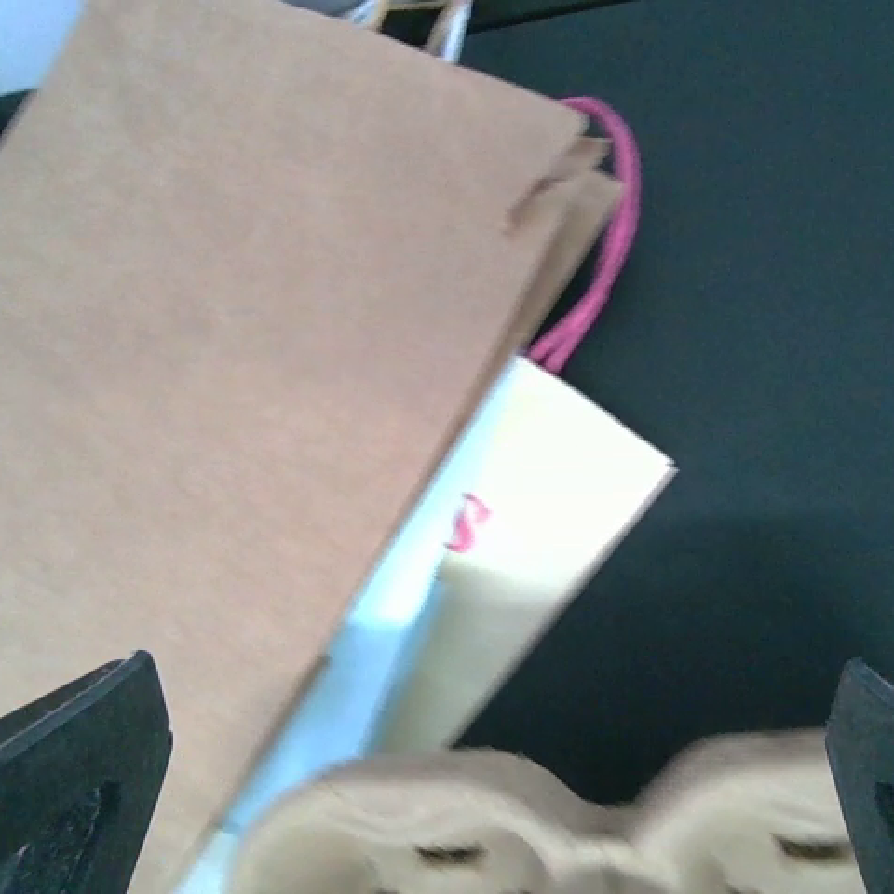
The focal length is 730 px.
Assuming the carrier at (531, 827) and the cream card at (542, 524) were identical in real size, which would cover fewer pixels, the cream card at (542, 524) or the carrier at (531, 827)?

The cream card.

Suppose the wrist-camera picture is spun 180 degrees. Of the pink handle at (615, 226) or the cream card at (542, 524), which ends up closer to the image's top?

The cream card.

